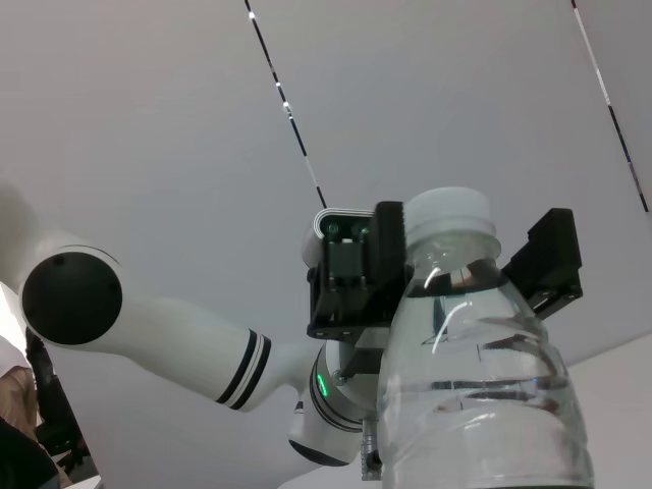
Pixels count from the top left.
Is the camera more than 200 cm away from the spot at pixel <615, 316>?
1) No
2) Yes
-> 1) No
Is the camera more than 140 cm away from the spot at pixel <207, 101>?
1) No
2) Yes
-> 1) No
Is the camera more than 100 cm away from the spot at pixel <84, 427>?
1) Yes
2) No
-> 2) No
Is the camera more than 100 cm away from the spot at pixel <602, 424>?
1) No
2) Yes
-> 1) No
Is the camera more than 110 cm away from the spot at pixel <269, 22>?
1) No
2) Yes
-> 1) No
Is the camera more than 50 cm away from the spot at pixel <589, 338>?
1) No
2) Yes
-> 2) Yes
